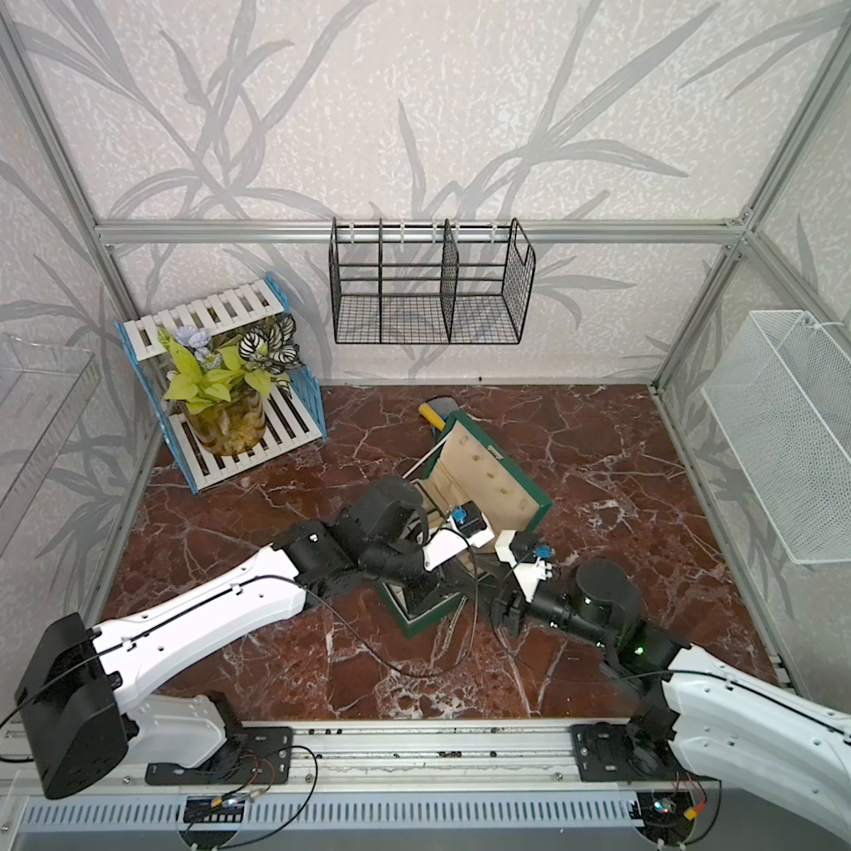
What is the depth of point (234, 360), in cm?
91.1
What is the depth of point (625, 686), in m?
0.599
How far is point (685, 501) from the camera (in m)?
1.028
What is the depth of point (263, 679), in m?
0.821
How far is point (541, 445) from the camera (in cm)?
112.3
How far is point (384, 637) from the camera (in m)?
0.864
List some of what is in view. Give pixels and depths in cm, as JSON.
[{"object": "green jewelry box beige lining", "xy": [474, 490], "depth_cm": 90.1}, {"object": "black wire basket", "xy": [392, 284], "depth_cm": 107.5}, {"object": "white blue slatted crate", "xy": [225, 382], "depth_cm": 89.3}, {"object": "yellow handled brush", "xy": [435, 410], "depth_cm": 115.4}, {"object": "aluminium base rail", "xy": [457, 786], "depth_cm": 73.5}, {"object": "potted plant glass vase", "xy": [222, 389], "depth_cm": 86.7}]
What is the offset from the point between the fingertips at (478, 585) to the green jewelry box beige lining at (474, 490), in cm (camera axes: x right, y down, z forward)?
2.8, -10.1, 20.7
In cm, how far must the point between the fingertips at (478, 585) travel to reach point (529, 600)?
6.7
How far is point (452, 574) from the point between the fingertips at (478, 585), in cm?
8.8
